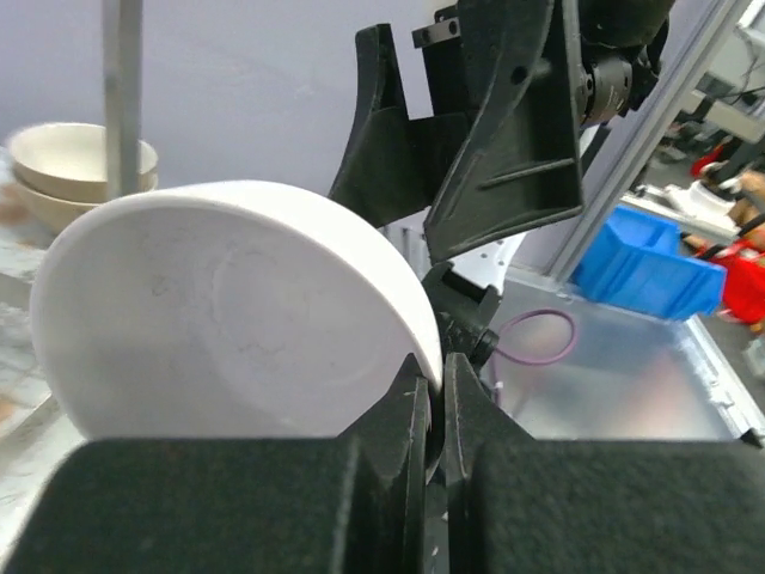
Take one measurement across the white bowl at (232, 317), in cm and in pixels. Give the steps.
Physical size ≈ 9.9 cm
Edges: (31, 310), (430, 308)
Size in pixels = √((430 − 31)² + (310 − 308)²) = 399 px
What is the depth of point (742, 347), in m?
2.065
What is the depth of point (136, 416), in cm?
15.5
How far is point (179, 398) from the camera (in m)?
0.164
